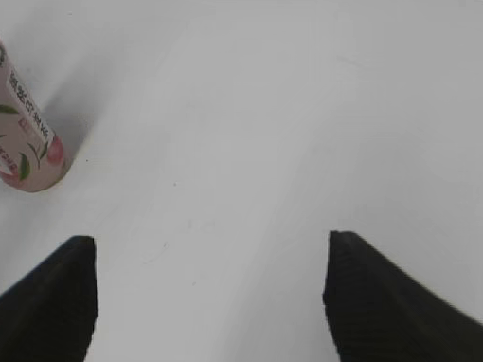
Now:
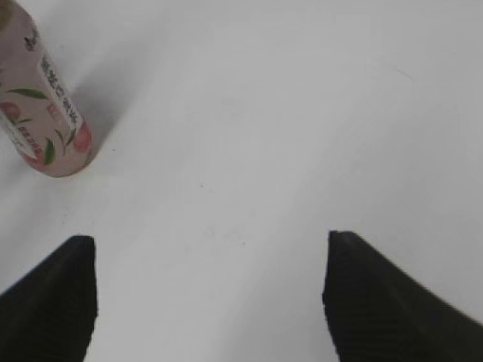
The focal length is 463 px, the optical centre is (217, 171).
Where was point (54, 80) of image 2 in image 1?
[23, 95]
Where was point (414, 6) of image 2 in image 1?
[355, 4]
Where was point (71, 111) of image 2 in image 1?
[42, 125]
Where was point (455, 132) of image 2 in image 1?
[403, 113]
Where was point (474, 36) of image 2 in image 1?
[412, 26]
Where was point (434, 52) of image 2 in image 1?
[377, 44]
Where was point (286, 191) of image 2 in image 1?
[254, 183]
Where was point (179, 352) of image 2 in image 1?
[167, 342]
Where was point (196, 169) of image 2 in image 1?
[168, 170]
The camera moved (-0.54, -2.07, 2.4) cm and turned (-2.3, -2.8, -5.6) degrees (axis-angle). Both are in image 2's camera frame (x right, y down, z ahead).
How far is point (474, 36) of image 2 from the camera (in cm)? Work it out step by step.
Match in image 1: (412, 26)
Lens distortion: small
Without the rotation = (412, 26) rotated by (2.3, 2.8, 5.6) degrees = (457, 23)
Shift in x = 457 - 474 = -17 px
Pixels from centre = 457 - 217 = 240 px
Depth = (focal length * move right - pixels from centre * move ahead) / shift = (463 * (-0.54) - 240 * 2.4) / (-17) = (-250.02 - 576) / (-17) = -826.02 / (-17) = 48.6 cm
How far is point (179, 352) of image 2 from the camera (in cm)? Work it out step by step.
Match in image 1: (167, 342)
Lens distortion: small
Without the rotation = (167, 342) rotated by (2.3, 2.8, 5.6) degrees = (175, 316)
Shift in y = 316 - 352 = -36 px
Pixels from centre = 316 - 171 = 145 px
Depth = (focal length * move down - pixels from centre * move ahead) / shift = (463 * (-2.07) - 145 * 2.4) / (-36) = (-958.41 - 348) / (-36) = -1306.41 / (-36) = 36.3 cm
